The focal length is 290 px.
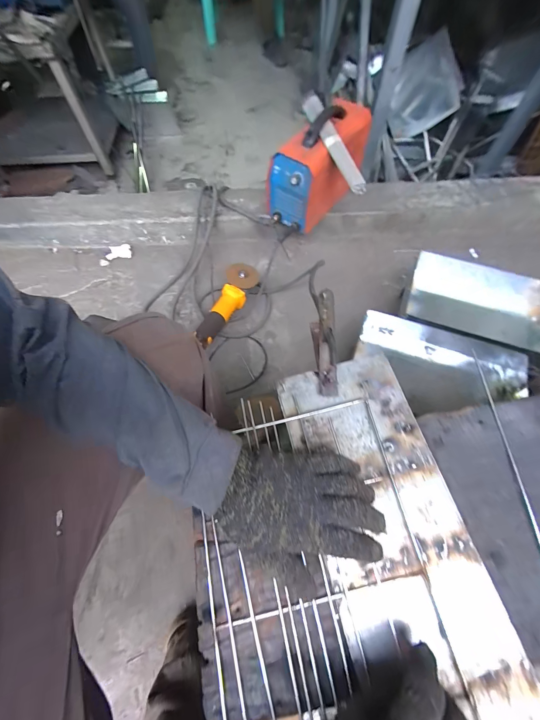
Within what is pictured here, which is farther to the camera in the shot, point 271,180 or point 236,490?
point 271,180

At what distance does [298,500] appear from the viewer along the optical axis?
269 mm

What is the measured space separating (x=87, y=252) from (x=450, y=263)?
1169mm

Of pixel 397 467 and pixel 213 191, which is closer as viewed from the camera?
pixel 397 467

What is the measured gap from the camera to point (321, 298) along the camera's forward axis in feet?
1.447

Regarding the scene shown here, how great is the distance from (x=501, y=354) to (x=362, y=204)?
623 mm

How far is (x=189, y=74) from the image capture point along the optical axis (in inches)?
79.18

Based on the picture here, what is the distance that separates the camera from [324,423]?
0.377m

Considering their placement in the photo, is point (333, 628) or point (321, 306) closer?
point (333, 628)

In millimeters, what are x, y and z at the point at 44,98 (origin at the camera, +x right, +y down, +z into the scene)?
(-1273, -1475, 1645)

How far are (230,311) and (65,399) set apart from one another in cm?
64.0

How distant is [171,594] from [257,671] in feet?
1.531

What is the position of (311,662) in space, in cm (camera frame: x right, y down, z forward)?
(4.1, 29.8, 28.7)

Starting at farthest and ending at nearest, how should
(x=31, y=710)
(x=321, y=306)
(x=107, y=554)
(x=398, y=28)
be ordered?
(x=398, y=28) → (x=107, y=554) → (x=321, y=306) → (x=31, y=710)

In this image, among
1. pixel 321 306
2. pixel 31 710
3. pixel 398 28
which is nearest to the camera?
pixel 31 710

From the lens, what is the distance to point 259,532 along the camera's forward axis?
263 millimetres

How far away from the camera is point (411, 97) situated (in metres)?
1.507

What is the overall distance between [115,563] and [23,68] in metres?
1.827

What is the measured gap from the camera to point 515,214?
96.8 centimetres

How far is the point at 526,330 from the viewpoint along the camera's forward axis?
2.527ft

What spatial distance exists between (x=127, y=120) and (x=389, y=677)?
2320 millimetres

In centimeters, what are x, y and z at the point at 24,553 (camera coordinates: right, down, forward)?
(-24.9, 19.7, 29.6)

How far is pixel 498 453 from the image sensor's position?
350 millimetres
